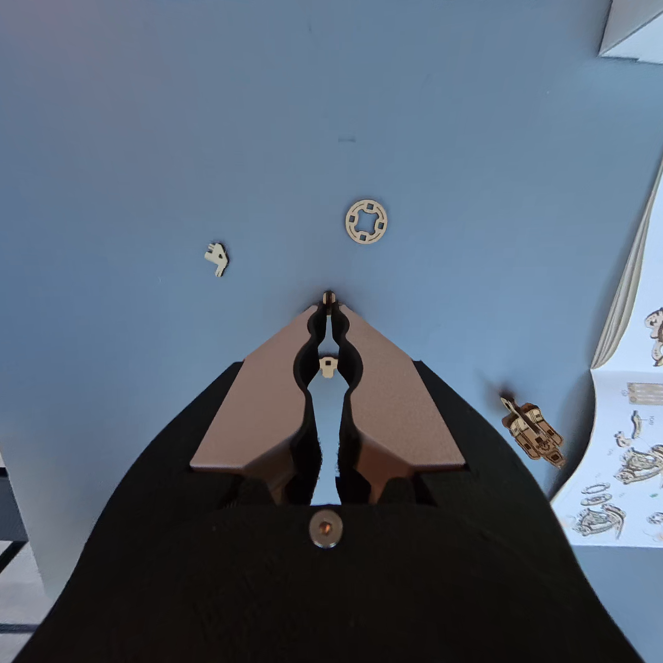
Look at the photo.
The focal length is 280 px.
true distance the spot at pixel (620,152) to the spot at pixel (653,274) ... 6.6 cm.
the spot at pixel (253,339) observed depth ... 17.0 cm.
the spot at pixel (258,48) z distance from camera ... 12.9 cm.
